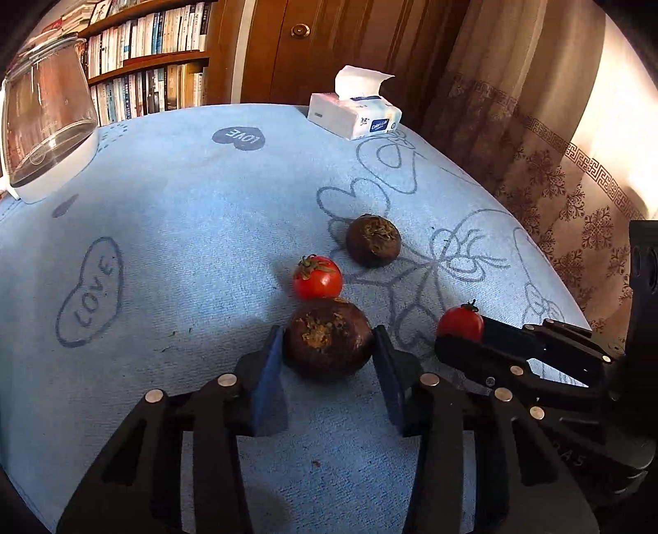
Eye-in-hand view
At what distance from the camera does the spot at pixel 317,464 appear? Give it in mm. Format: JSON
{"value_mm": 90}

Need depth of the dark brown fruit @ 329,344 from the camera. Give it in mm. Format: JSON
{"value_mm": 108}

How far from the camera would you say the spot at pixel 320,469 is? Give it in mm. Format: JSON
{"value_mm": 88}

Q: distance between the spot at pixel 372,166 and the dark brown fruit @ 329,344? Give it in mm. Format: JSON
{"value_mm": 224}

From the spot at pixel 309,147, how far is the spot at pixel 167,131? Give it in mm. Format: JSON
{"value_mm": 192}

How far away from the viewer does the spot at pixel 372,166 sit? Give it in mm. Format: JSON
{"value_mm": 268}

